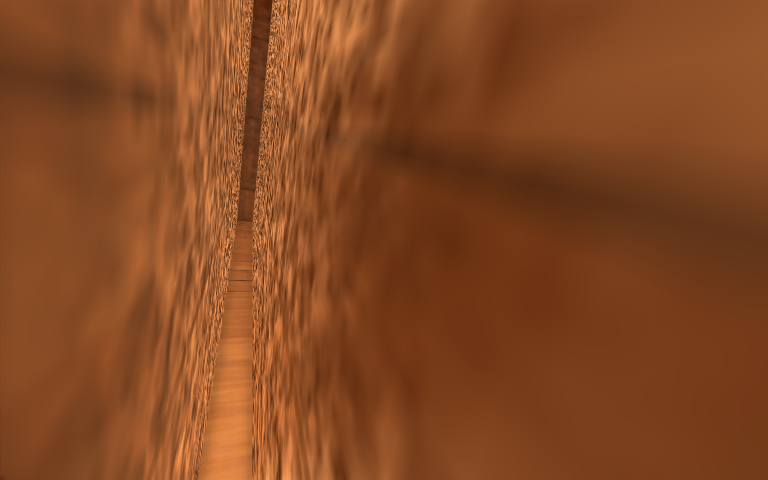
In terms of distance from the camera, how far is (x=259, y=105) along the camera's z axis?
2.47 m

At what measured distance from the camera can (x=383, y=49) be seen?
18.8 centimetres

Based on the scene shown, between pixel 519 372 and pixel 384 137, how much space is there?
0.14 metres

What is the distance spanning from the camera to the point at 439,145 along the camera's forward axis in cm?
12.4

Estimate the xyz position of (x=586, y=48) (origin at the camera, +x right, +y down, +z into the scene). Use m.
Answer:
(0.046, -0.043, 0.072)

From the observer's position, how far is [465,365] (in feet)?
0.33

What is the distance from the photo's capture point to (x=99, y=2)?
0.11 m

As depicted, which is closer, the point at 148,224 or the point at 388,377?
the point at 388,377

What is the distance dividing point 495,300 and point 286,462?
1.326 feet

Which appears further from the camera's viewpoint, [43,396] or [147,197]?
[147,197]

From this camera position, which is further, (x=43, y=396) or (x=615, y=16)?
(x=43, y=396)

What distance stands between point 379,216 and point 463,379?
0.317 ft

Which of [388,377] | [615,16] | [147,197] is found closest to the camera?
[615,16]

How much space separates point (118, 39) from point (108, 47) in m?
0.01

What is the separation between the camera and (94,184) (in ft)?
0.40

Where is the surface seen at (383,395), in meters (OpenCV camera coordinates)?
(0.000, 0.075, 0.153)

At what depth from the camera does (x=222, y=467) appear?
804 millimetres

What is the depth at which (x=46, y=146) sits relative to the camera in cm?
9.0

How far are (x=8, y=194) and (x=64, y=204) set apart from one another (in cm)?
2.7

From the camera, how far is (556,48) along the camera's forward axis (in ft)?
0.26

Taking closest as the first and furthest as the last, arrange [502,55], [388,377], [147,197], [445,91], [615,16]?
[615,16], [502,55], [445,91], [388,377], [147,197]

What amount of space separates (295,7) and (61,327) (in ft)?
2.63

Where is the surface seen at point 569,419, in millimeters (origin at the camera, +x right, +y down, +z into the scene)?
(40, 39, 69)
